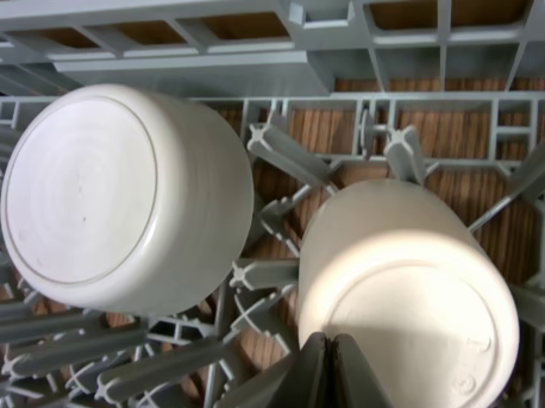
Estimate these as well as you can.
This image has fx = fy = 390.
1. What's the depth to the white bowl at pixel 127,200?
15.9 cm
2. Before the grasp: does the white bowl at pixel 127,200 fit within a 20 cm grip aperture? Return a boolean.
True
